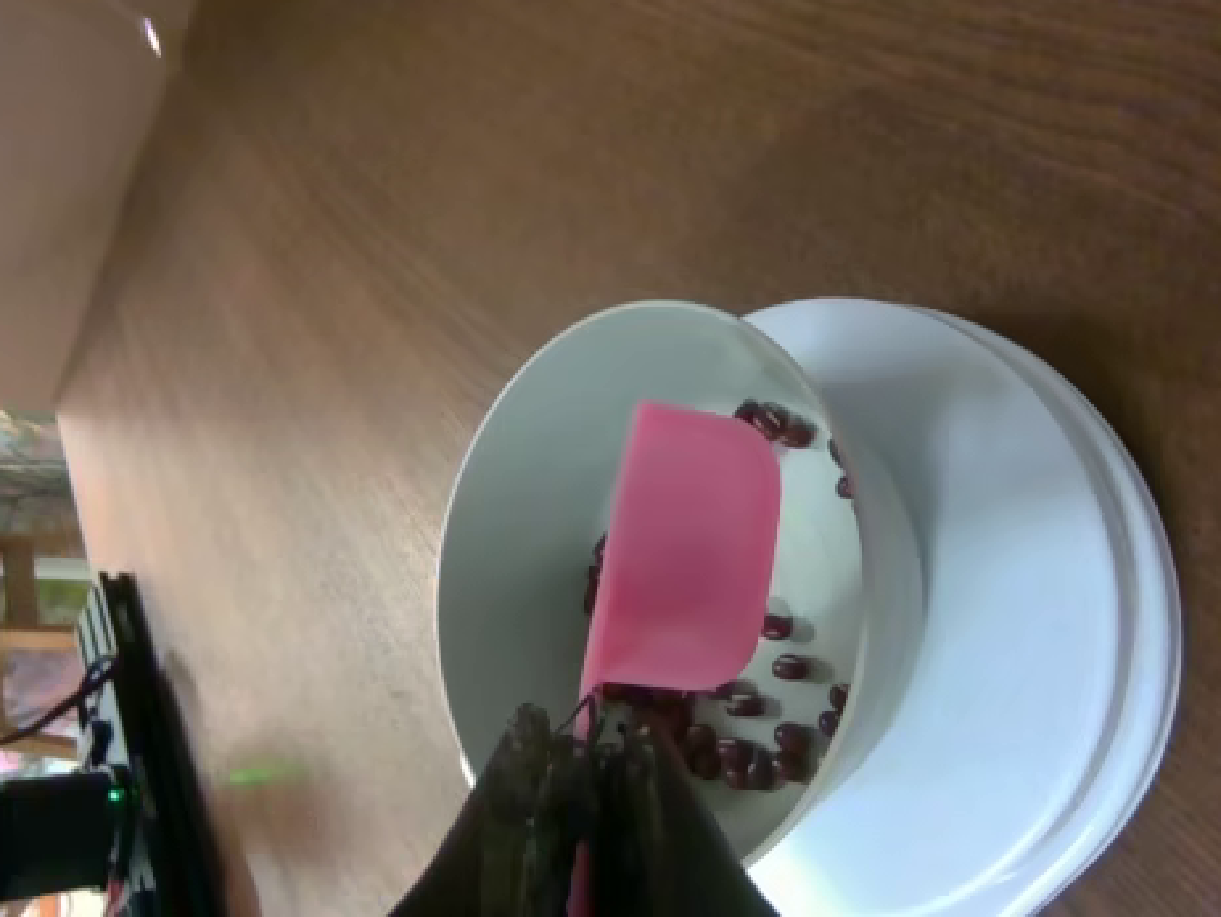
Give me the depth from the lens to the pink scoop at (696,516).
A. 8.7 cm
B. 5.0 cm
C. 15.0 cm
C
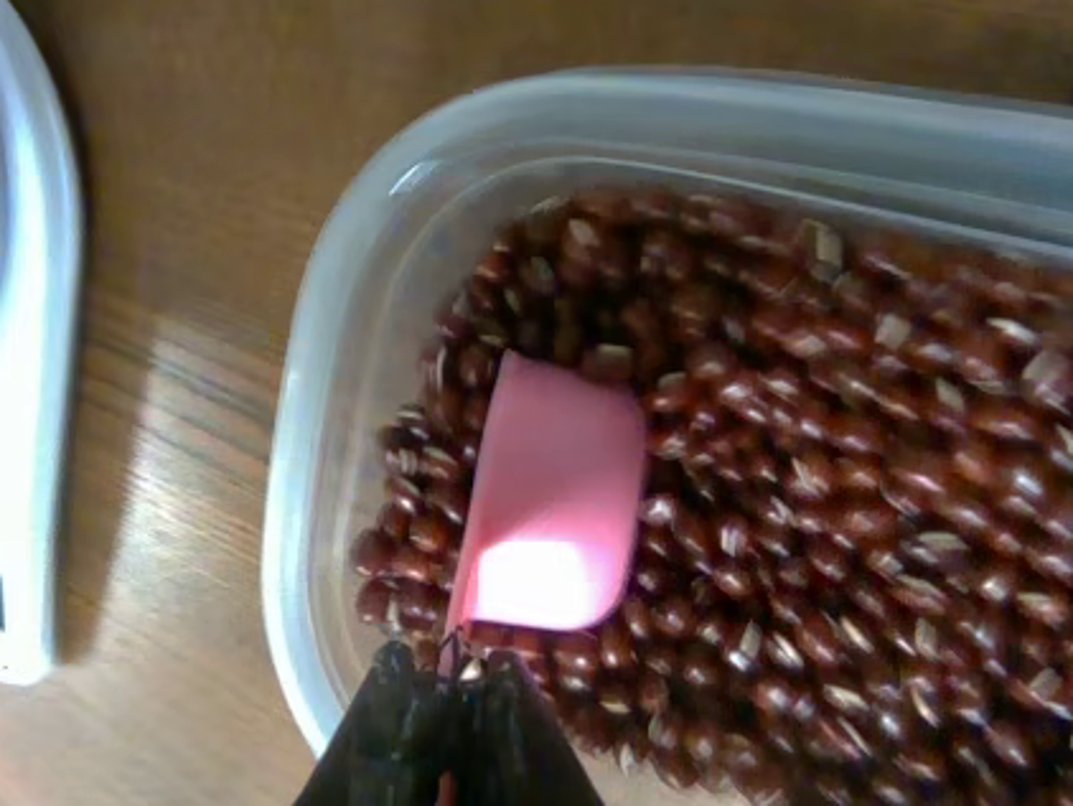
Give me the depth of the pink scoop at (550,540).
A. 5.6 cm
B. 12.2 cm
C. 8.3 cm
B
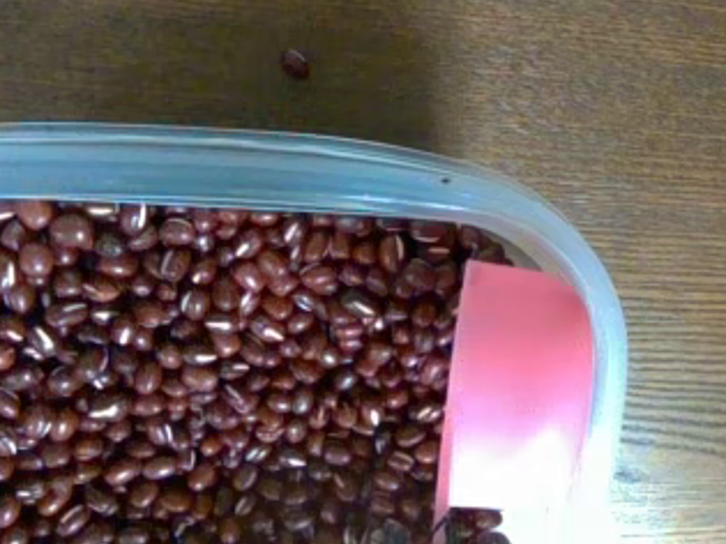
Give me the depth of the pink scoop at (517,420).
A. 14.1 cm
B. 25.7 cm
A
